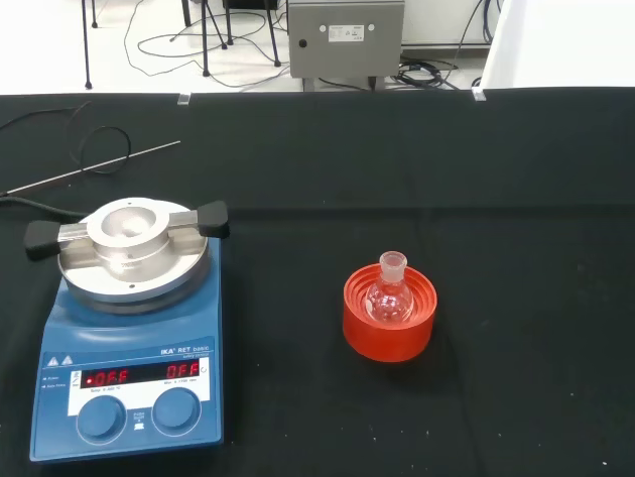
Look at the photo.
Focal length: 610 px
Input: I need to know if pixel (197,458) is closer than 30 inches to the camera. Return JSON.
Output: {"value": true}
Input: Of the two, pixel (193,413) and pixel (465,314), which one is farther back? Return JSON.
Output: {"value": "pixel (465,314)"}
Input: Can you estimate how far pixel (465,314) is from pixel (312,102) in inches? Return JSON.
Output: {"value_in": 19.8}
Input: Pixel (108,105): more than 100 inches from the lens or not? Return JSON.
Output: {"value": false}
